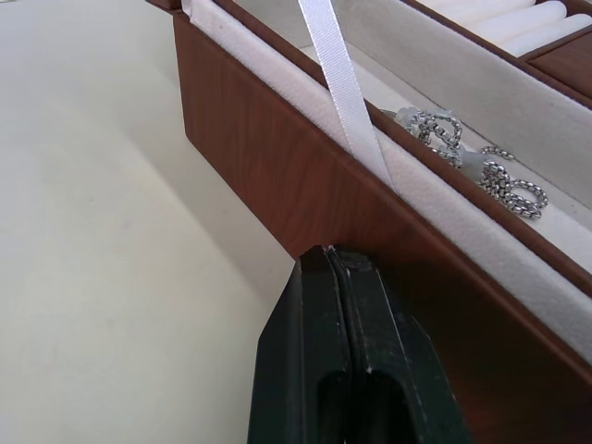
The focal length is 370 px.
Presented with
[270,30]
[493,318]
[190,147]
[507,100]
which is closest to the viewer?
[493,318]

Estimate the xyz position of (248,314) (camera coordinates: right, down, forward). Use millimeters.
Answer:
(-15, 28, 109)

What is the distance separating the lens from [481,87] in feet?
0.384

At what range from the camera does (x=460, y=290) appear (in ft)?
0.229

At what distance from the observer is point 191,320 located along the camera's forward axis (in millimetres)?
105

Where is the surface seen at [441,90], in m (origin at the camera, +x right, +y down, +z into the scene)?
(0.052, -0.047, 0.129)

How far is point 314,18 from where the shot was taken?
0.069 meters

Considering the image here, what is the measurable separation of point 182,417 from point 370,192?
7.1 centimetres

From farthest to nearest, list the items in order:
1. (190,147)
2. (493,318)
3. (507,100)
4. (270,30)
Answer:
(190,147), (507,100), (270,30), (493,318)

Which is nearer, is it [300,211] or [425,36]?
[300,211]

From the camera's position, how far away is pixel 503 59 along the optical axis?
10.8 centimetres

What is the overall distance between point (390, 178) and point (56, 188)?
11.7 centimetres

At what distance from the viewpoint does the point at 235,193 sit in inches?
5.37

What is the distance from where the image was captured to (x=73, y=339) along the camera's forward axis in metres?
0.097

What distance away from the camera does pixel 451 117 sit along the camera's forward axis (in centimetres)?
12.8

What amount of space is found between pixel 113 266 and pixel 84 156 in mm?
53

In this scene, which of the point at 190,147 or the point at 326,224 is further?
the point at 190,147

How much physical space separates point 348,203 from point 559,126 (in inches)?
2.85

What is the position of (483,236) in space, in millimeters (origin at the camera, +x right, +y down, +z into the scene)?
(34, 3, 65)

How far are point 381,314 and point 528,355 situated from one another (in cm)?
2.7

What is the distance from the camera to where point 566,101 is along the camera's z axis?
10.0 centimetres

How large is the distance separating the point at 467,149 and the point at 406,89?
0.033 m

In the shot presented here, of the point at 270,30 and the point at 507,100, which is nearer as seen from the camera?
the point at 270,30
